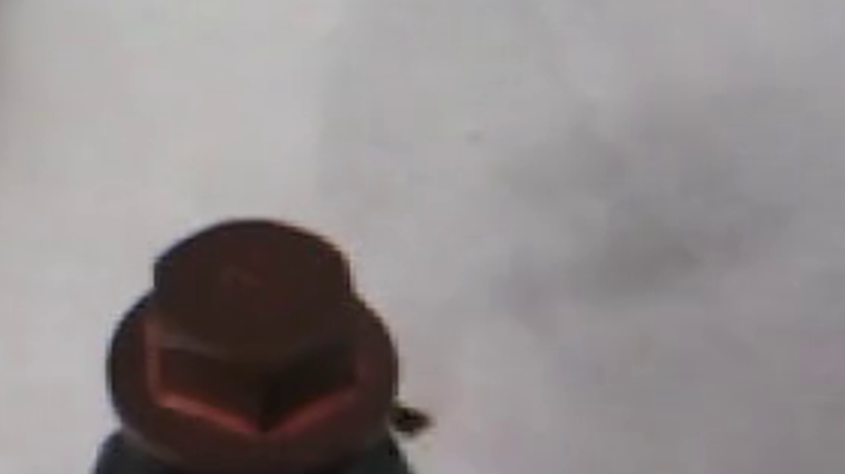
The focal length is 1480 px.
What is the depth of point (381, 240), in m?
0.145
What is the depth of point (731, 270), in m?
0.130
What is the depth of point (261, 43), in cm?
14.5
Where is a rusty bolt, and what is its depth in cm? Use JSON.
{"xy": [251, 366], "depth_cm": 8.6}
